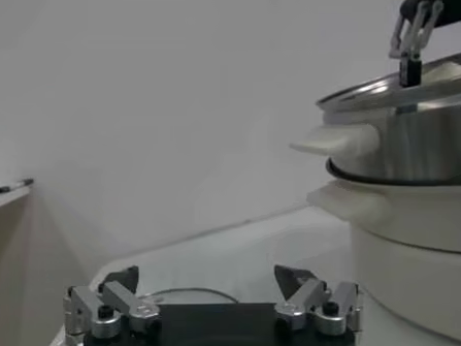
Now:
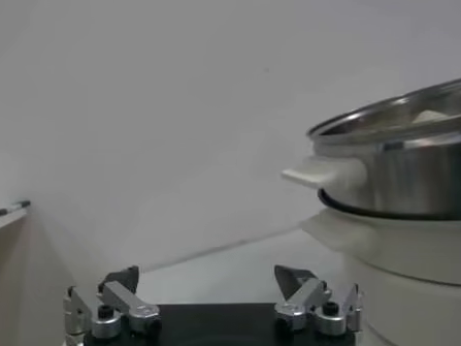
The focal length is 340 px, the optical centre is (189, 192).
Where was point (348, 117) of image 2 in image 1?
[358, 89]
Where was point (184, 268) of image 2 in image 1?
[187, 246]
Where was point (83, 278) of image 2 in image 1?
[86, 256]
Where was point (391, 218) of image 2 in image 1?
[402, 185]
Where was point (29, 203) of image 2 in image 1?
[32, 182]
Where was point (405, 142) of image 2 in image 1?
[419, 104]
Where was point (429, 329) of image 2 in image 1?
[437, 300]
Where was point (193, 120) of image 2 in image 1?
[197, 97]
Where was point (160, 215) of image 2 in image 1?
[163, 194]
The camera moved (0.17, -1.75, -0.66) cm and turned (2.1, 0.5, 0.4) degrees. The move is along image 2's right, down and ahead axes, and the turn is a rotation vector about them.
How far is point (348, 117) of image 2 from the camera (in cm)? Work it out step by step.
In image 1: (358, 89)
Lens distortion: small
With the camera's turn undone = (358, 89) rotated by (-2.1, -0.5, -0.4) degrees = (352, 102)
Shift in y = 102 − 117 = -15 px
Pixels from centre = 102 − 192 = -90 px
Depth = (focal length × move down − pixels from centre × move ahead) / shift = (340 × (-1.75) − (-90) × (-0.66)) / (-15) = (-595 − 59.4) / (-15) = -654.4 / (-15) = 43.6 cm
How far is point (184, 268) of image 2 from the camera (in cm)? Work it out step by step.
In image 1: (187, 246)
Lens distortion: small
With the camera's turn undone = (187, 246) rotated by (-2.1, -0.5, -0.4) degrees = (184, 259)
Shift in y = 259 − 268 = -9 px, too small to triangulate
Depth by eye ≈ 67.7 cm
